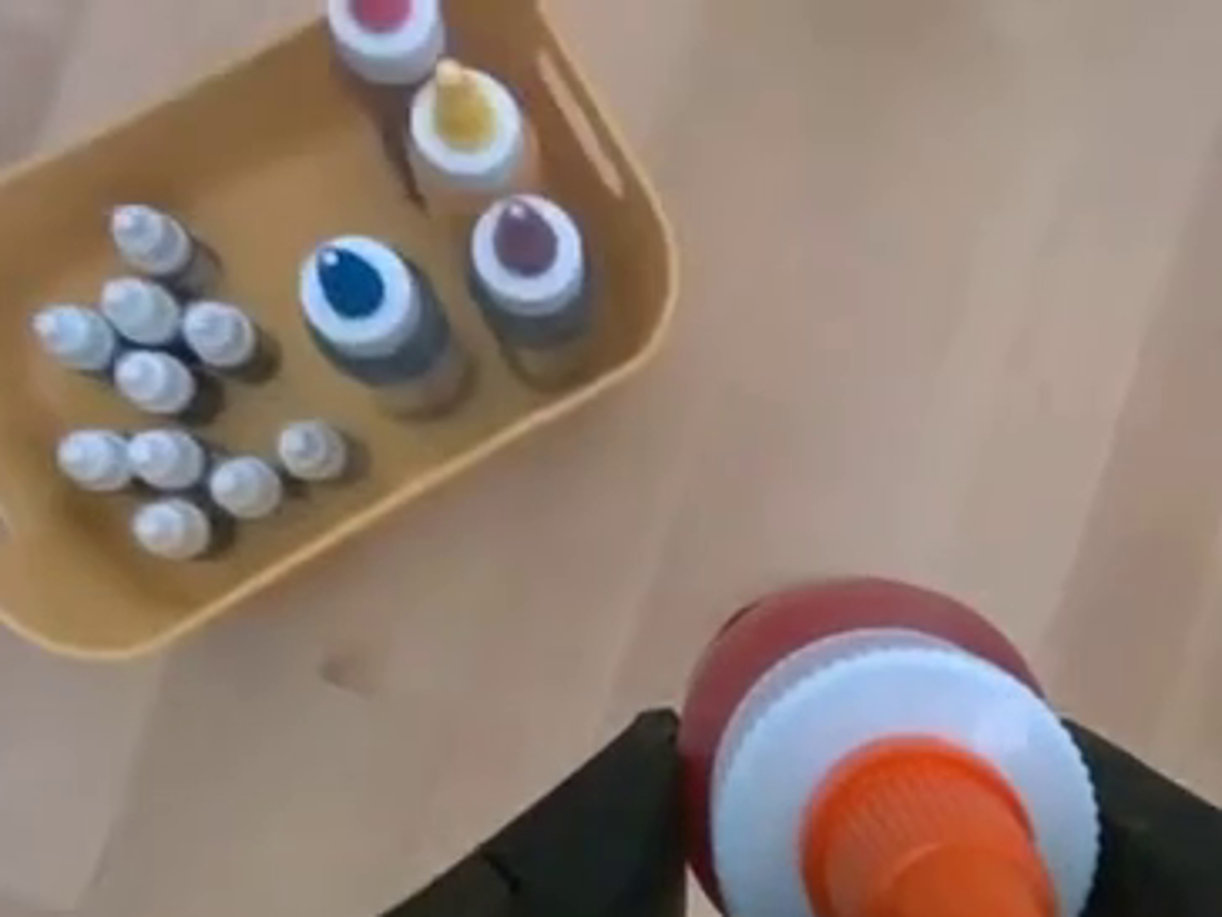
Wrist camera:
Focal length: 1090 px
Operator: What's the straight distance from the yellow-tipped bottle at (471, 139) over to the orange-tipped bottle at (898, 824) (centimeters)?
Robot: It's about 24.5 centimeters.
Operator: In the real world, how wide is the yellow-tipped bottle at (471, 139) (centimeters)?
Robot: roughly 2.9 centimeters
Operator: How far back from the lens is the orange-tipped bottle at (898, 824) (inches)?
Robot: 2.8 inches from the camera.
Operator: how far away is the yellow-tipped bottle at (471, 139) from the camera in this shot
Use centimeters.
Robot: I'd say 26.4 centimeters.
